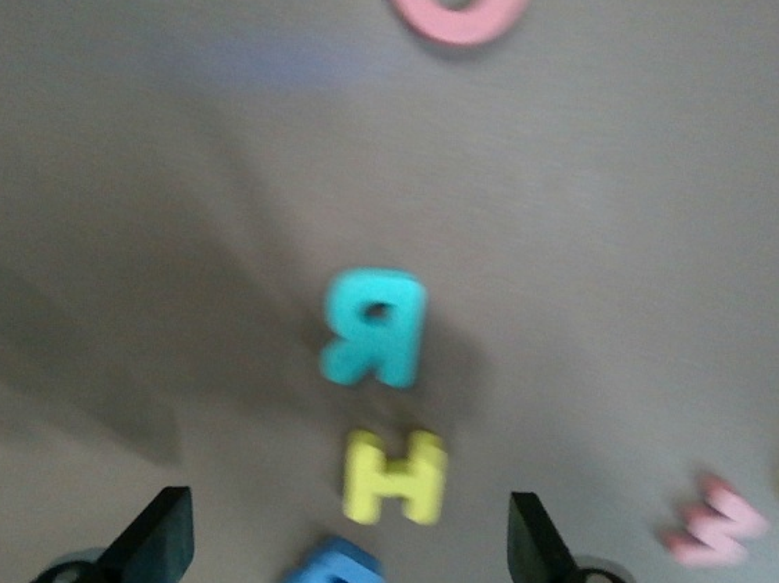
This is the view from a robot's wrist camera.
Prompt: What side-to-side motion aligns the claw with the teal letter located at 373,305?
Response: It comes to 7 millimetres to the right.

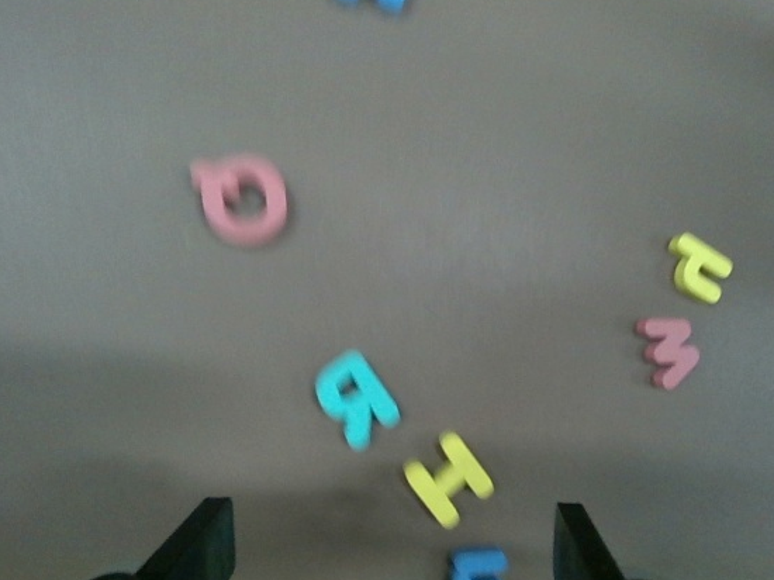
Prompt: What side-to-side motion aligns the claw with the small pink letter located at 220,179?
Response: It comes to 74 millimetres to the left.

